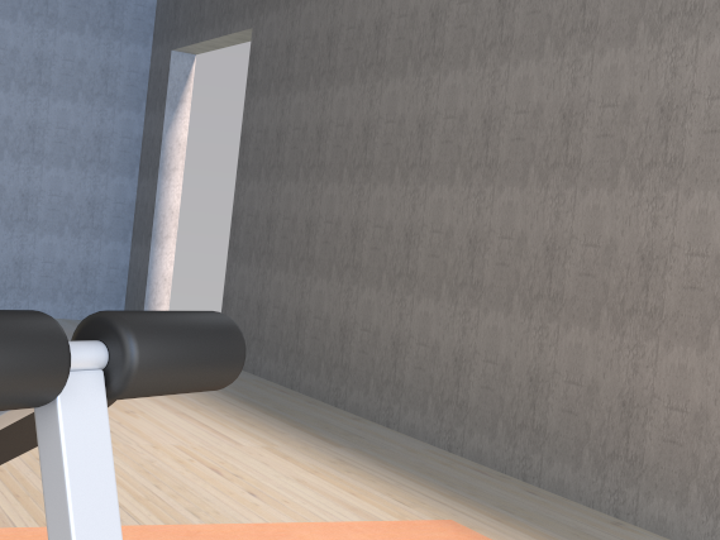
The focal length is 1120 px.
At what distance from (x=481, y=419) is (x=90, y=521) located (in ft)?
12.1

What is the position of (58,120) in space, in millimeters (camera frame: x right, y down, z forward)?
(-2223, -1103, 8203)

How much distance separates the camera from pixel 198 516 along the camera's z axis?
3181 mm

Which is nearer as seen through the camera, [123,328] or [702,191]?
[123,328]

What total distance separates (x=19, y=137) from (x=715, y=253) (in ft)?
19.1

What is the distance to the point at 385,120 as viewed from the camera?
540 cm

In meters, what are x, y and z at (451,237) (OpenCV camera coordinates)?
(0.39, -0.14, 4.84)

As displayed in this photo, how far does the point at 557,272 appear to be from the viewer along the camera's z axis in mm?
4222

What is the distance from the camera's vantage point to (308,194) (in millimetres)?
6039

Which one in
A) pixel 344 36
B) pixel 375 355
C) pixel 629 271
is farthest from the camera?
pixel 344 36

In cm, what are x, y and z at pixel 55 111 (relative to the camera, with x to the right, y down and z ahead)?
(-225, -117, 819)

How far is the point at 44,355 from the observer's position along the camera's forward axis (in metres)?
0.89

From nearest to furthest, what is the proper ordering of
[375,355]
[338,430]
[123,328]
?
1. [123,328]
2. [338,430]
3. [375,355]

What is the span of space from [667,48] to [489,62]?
3.32ft

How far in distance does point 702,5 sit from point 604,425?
4.71 feet

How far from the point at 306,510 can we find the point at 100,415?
8.24 feet

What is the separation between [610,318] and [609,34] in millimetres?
1021

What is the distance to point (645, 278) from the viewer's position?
151 inches

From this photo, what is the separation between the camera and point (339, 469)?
4076mm

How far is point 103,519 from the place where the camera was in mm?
955

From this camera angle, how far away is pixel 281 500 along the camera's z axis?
3502 mm

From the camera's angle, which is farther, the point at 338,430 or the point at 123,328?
the point at 338,430

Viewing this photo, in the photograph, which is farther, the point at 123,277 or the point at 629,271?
the point at 123,277
